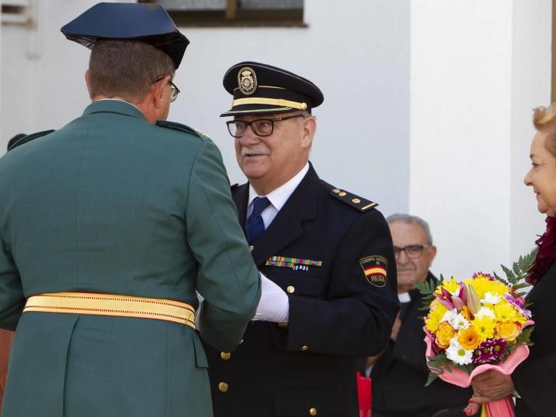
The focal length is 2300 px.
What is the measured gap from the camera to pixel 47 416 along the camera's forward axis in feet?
16.1

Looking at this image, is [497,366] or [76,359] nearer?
[76,359]

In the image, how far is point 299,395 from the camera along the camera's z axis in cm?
612

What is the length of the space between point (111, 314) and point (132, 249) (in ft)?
0.50

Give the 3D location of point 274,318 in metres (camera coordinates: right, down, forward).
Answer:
(-0.01, 0.28, 5.84)

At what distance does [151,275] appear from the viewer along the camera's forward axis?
4966 millimetres

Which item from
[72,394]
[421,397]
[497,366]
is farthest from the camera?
[421,397]

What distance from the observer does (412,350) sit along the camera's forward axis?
923 cm

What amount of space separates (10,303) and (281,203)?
1.41 metres

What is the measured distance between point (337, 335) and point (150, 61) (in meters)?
1.08

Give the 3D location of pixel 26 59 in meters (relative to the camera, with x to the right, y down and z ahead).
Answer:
(-1.66, -0.98, 15.23)

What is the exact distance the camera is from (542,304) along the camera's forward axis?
19.8 feet

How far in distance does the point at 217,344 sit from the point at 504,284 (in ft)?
3.61

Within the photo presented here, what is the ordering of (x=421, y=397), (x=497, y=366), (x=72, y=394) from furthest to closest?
(x=421, y=397), (x=497, y=366), (x=72, y=394)

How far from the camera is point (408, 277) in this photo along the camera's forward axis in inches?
394

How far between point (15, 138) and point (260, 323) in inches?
109

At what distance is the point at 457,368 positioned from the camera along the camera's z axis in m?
6.01

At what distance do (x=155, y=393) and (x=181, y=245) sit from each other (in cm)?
33

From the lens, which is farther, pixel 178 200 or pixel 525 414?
pixel 525 414

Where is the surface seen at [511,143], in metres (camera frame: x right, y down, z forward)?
(0.88, -0.25, 8.70)

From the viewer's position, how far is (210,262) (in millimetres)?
4992

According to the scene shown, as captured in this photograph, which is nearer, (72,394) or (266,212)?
(72,394)

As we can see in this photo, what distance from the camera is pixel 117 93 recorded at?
5213 millimetres
